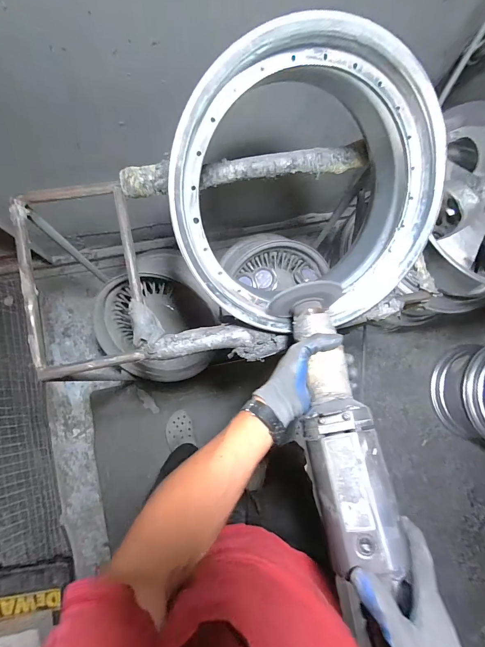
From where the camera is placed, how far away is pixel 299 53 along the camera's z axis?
0.436 metres

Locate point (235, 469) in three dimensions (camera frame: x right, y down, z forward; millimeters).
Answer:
(-9, 176, 375)

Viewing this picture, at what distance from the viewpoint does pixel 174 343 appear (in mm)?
558

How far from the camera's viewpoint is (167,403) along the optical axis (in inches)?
48.62

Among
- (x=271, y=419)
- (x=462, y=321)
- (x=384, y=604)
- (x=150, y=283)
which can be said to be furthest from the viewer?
(x=462, y=321)

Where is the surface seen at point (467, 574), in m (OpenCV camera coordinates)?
(0.882, 0.987, 1.204)

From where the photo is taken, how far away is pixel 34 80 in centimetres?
59.9

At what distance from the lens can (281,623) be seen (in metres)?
0.272

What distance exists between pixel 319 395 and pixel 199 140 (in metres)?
0.397

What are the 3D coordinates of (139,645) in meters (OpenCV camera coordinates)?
(-0.065, 0.203, 0.193)

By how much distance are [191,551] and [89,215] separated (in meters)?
1.140

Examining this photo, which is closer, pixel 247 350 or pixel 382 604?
pixel 382 604

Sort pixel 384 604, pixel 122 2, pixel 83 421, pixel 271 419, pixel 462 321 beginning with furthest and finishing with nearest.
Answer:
1. pixel 462 321
2. pixel 83 421
3. pixel 122 2
4. pixel 271 419
5. pixel 384 604

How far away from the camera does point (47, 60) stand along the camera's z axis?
1.911ft

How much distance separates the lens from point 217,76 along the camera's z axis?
1.335 ft

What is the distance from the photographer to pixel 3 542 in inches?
42.25

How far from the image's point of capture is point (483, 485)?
4.012 feet

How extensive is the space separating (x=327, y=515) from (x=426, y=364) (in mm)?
1153

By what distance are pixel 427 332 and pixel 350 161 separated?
0.938 m

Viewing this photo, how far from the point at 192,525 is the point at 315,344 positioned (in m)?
0.272

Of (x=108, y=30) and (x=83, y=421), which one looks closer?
(x=108, y=30)

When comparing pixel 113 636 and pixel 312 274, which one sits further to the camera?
pixel 312 274

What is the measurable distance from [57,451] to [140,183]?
1.041 meters
